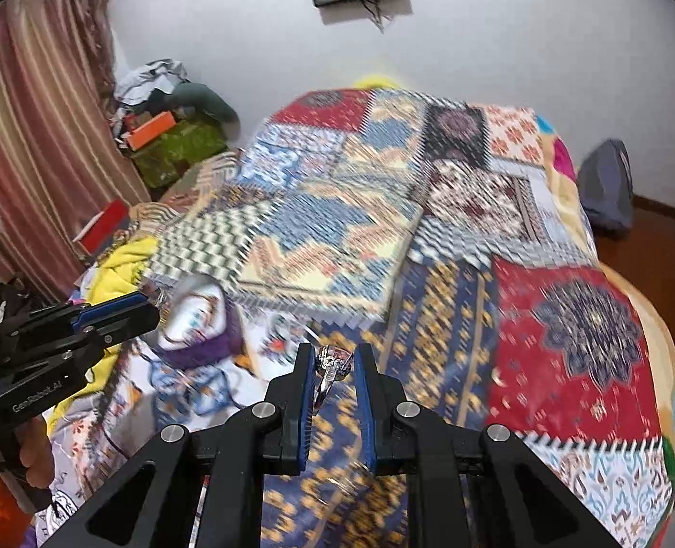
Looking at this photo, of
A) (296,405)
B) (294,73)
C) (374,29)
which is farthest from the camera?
(294,73)

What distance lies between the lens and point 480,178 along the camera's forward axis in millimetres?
491

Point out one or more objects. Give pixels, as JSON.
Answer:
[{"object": "striped curtain", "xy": [28, 132]}]

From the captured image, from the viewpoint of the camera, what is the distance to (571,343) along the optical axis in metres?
0.161

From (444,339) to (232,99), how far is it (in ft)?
5.890

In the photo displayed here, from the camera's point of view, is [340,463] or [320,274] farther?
[320,274]

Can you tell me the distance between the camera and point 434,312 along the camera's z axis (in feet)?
0.748

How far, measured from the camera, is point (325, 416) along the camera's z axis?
0.210m

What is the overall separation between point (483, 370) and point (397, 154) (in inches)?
18.93

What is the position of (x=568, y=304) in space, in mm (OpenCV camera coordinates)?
(185, 23, 183)

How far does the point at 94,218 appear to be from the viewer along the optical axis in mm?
981

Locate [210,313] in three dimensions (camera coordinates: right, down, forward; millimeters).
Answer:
(-123, 38, 269)

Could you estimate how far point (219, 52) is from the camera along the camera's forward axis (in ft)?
3.994

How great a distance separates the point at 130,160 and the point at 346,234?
1.871 meters

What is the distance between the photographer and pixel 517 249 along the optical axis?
0.320 metres

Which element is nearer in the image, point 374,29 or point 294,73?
point 374,29

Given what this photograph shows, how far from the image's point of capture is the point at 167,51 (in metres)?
1.229

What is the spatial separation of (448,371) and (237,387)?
0.174 metres
